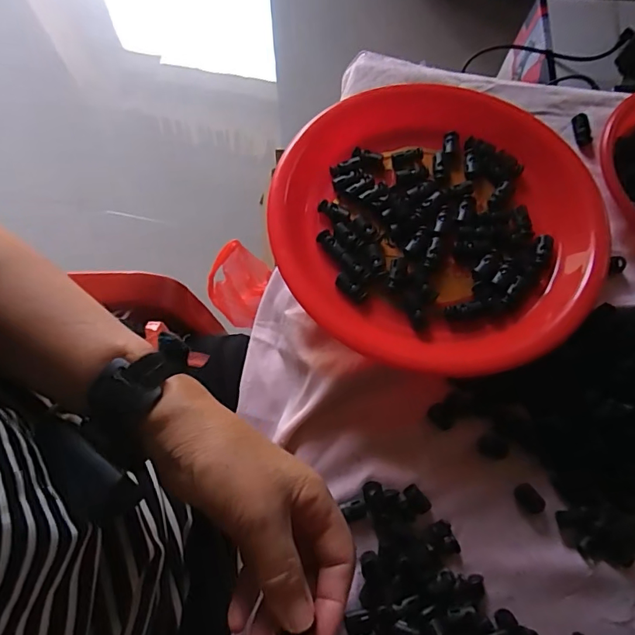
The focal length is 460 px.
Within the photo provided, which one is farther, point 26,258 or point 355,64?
point 355,64

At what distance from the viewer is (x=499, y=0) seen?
113.6cm

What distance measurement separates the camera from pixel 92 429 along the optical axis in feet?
0.905

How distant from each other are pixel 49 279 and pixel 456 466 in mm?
305

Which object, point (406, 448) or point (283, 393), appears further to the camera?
point (283, 393)

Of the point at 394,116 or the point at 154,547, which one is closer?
the point at 154,547

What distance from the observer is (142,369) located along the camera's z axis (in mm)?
265

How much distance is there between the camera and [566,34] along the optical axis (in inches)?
24.42

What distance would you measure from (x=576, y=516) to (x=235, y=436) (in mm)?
253

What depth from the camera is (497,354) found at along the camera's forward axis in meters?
0.323

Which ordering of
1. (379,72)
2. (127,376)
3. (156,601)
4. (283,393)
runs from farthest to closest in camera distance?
(379,72)
(283,393)
(156,601)
(127,376)

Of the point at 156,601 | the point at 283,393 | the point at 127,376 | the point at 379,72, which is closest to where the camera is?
the point at 127,376

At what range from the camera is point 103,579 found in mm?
284

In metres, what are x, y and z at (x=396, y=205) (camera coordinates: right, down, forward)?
(0.064, -0.091, 0.374)

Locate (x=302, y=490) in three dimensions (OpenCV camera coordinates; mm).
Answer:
(-8, 96, 258)

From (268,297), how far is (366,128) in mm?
173

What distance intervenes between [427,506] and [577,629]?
0.127 meters

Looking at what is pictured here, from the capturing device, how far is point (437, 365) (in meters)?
0.323

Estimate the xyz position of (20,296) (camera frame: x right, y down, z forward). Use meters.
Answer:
(-0.172, -0.012, 0.268)

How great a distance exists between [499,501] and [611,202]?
272 mm

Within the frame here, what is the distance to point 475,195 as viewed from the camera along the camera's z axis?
38.3 cm

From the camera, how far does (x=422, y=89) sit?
16.12 inches

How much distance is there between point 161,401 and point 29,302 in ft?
0.322
